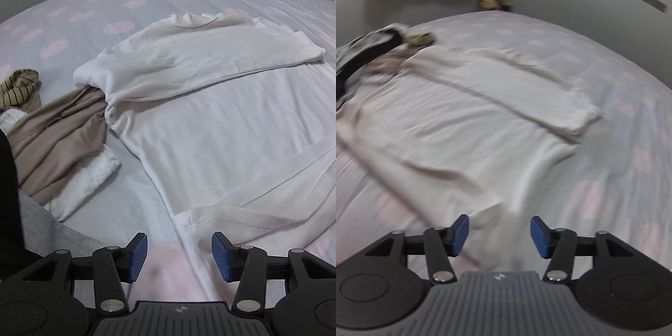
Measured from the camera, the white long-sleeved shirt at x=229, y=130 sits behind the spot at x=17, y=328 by 24 centimeters.
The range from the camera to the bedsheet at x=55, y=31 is 48 centimeters.
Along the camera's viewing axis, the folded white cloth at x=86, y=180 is 24 centimeters out.
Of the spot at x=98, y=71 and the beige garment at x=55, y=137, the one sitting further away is the spot at x=98, y=71.
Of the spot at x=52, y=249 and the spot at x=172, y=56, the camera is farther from the spot at x=172, y=56.
